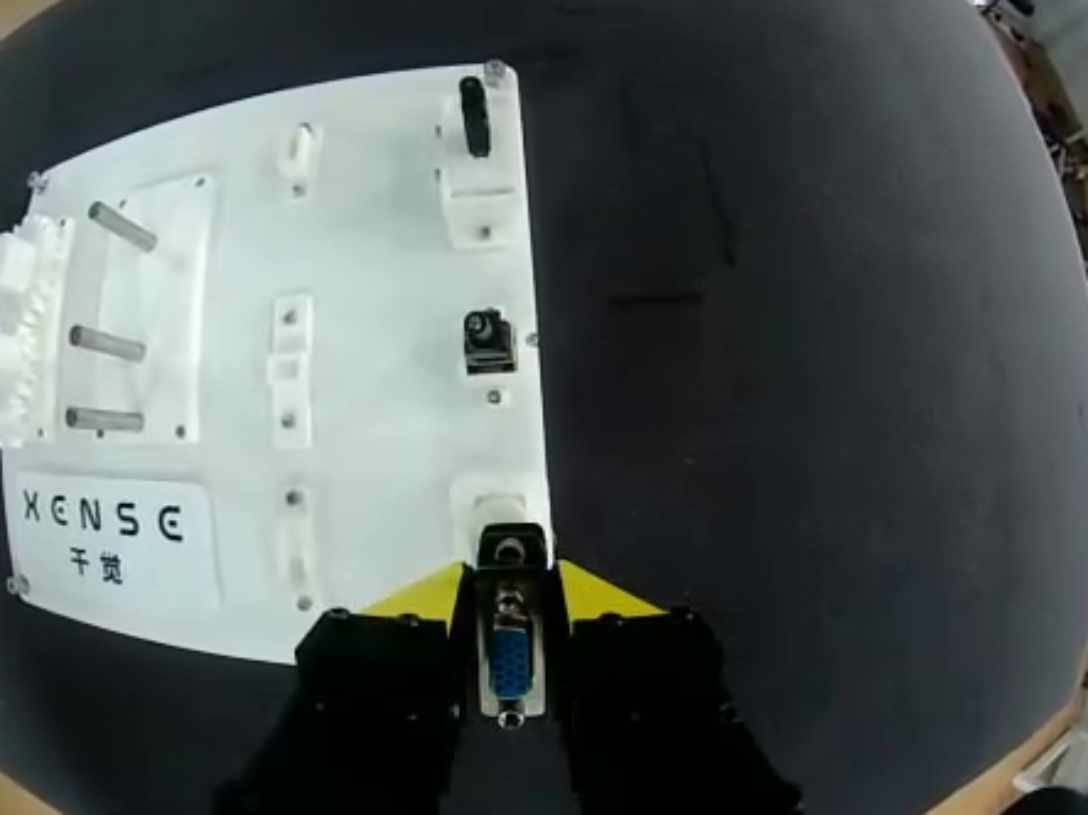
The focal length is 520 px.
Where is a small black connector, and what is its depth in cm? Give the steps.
Location: (485, 339)
Opposite edges: (486, 310), (491, 371)
Apparent size = √((491 − 486)² + (371 − 310)²) = 61 px
True size ≈ 2.0 cm
Distance = focal length × true size / apparent size = 520 × 2.0 / 61 = 17.0 cm
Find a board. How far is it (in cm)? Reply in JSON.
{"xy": [394, 227], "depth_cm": 19.2}
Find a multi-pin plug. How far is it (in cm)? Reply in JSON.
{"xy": [507, 664], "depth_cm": 9.6}
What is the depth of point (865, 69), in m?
0.225
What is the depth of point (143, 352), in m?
0.174
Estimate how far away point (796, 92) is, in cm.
21.9
